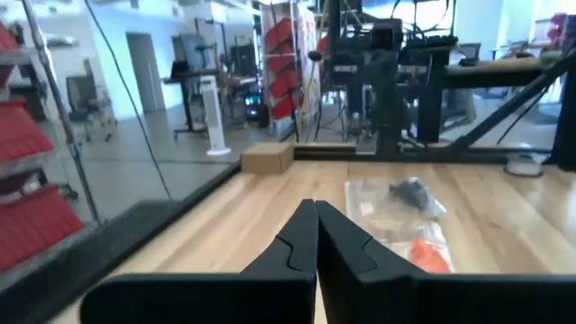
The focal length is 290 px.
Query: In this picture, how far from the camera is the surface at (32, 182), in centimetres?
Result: 106.2 centimeters
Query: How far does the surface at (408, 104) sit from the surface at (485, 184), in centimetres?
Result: 23.8 centimeters
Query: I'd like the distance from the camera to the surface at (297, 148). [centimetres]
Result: 82.7 centimeters
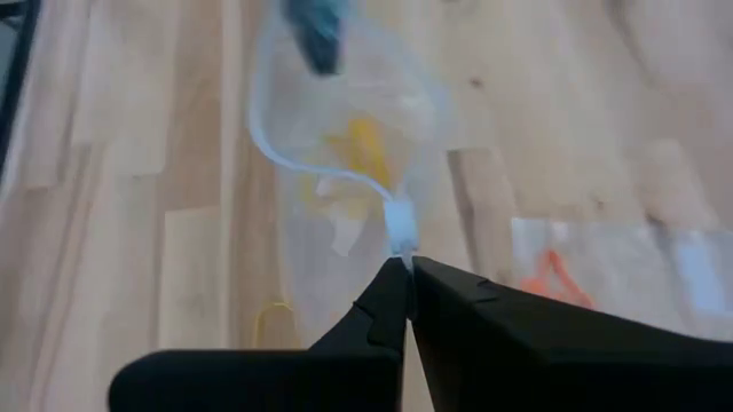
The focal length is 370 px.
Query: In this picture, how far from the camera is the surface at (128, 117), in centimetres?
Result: 31.8 centimeters
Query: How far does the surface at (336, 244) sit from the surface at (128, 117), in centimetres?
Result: 21.8 centimeters
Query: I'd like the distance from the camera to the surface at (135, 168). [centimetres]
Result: 30.1 centimeters
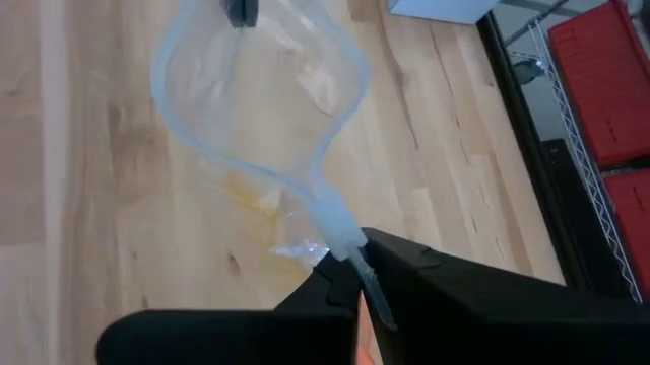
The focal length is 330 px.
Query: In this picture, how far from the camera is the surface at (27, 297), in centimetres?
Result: 22.3 centimeters
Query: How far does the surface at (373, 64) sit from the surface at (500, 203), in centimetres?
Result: 24.0 centimeters
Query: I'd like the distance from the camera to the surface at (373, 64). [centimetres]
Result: 40.2 centimeters
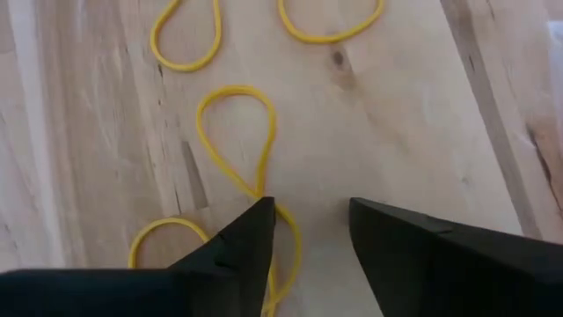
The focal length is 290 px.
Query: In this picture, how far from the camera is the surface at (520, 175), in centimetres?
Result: 10.6 centimeters
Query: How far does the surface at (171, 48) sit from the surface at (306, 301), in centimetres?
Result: 10.7 centimeters
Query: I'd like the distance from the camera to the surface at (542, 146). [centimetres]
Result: 10.7 centimeters
